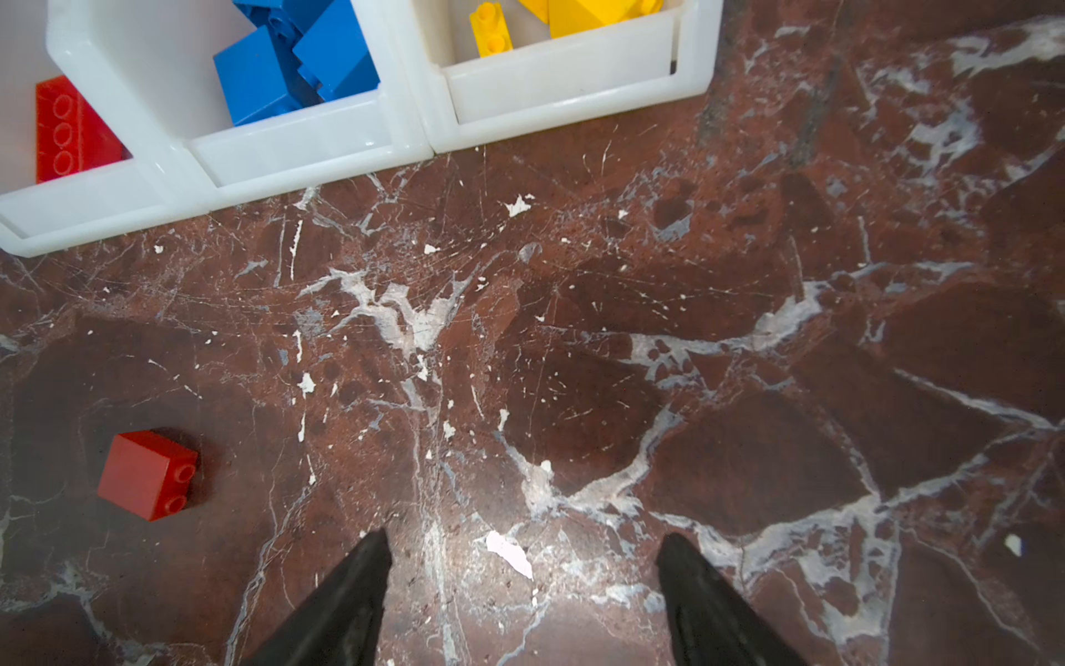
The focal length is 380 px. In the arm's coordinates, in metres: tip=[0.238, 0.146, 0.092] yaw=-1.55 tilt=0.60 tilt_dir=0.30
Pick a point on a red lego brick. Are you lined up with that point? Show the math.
Red lego brick: at (148, 476)
Going straight down, the gripper lands at: (549, 469)
Error right in the picture ≈ -0.206 m
Error up in the picture ≈ -0.006 m
Picture right, in the arm's axes = (cos(yaw), sin(yaw)) = (cos(-1.55), sin(-1.55)) = (0.021, -1.000)
Picture up, in the arm's axes = (-sin(yaw), cos(yaw)) = (1.000, 0.021)
Move = error right × picture right + error up × picture up = -0.206 × (0.021, -1.000) + (-0.006) × (1.000, 0.021) = (-0.010, 0.206) m
Target = tip + move = (0.238, 0.146) + (-0.010, 0.206) = (0.228, 0.352) m
Length of the move = √((-0.010)² + 0.206²) = 0.206 m
Lined up (within 0.02 m)? 0.206 ≥ 0.02, so no
